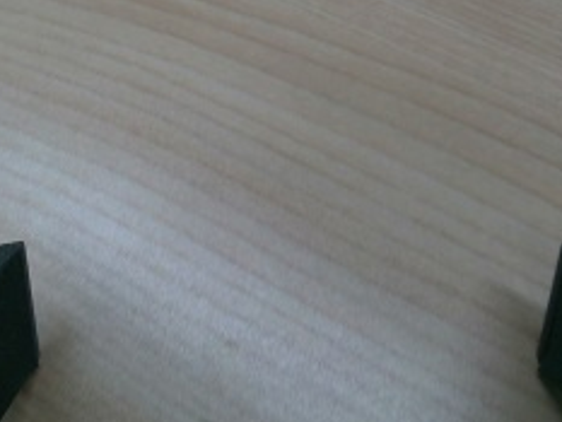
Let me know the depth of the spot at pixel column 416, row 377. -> 9.7 cm
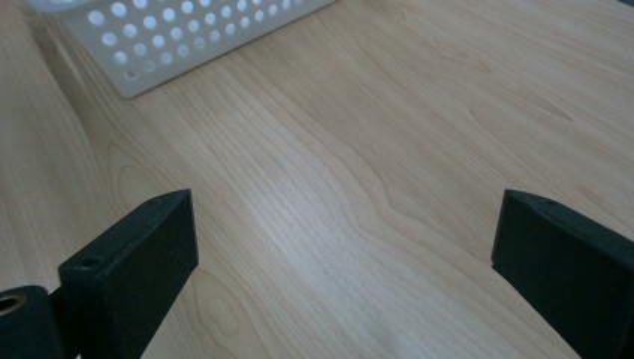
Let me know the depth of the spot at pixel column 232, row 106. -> 26.2 cm
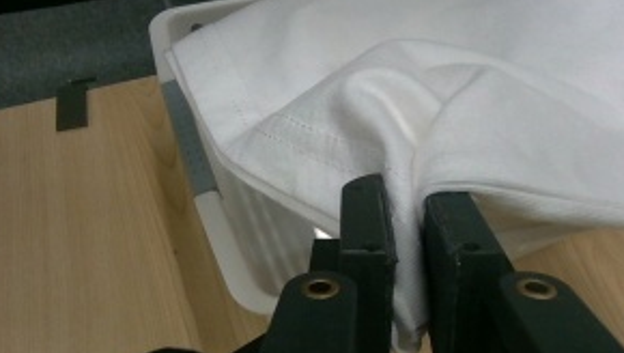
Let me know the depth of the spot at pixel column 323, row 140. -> 12.6 cm
